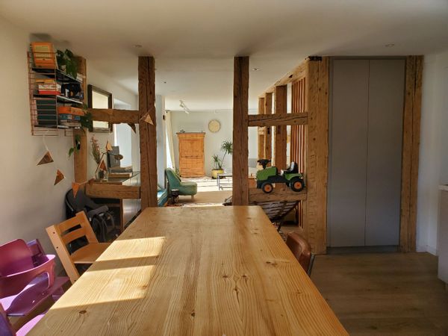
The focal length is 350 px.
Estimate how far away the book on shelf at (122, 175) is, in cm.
451.0
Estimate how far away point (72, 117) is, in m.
3.277
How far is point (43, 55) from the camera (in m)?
2.971
